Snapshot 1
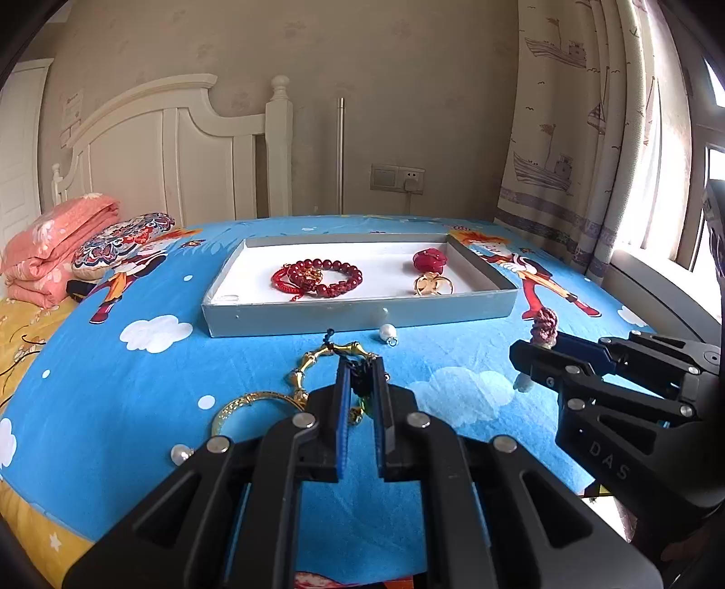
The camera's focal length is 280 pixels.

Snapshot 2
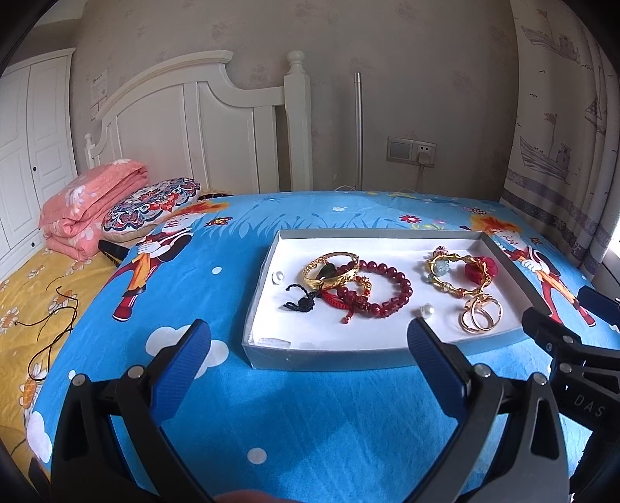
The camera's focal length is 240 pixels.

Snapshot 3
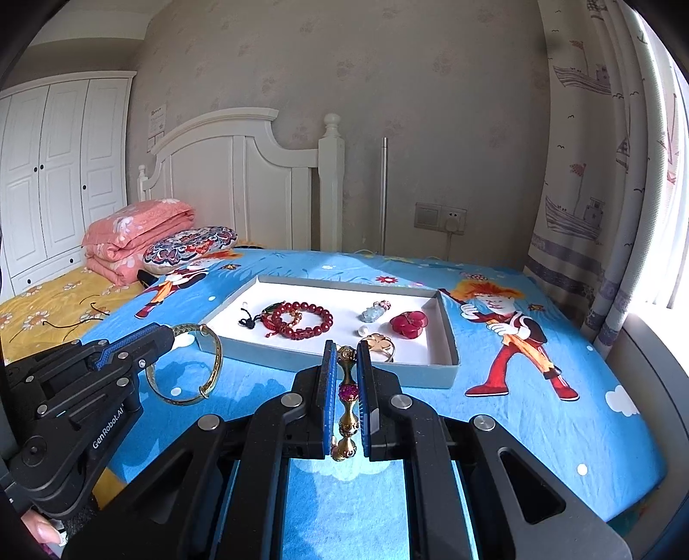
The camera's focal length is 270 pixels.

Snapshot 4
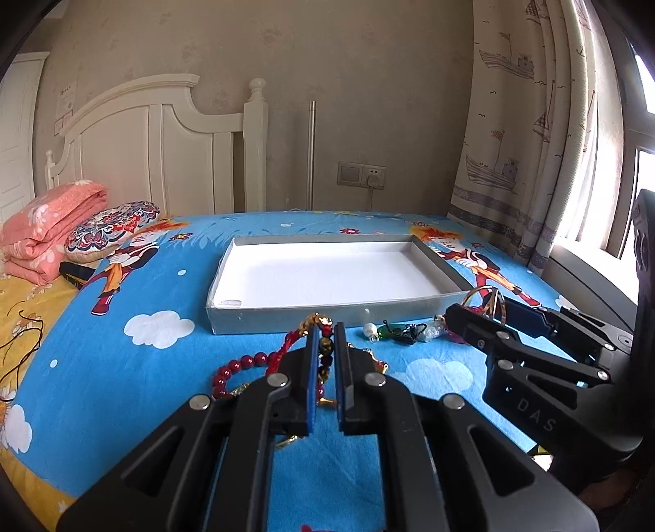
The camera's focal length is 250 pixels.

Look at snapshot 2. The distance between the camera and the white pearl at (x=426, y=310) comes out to 20.5 centimeters.
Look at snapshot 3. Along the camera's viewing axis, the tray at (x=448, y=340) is 28.4 centimeters out.
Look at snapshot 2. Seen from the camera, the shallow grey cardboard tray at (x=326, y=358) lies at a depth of 15.2 centimeters.
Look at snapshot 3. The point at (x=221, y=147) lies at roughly 100.7 centimeters from the camera.
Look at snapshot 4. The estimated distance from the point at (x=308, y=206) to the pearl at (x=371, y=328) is 69.1 centimeters.
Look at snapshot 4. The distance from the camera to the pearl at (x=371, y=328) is 23.2 centimeters.
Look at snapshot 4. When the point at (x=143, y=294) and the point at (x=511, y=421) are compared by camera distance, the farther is the point at (x=143, y=294).
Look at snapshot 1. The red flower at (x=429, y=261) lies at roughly 32.0 centimeters from the camera.
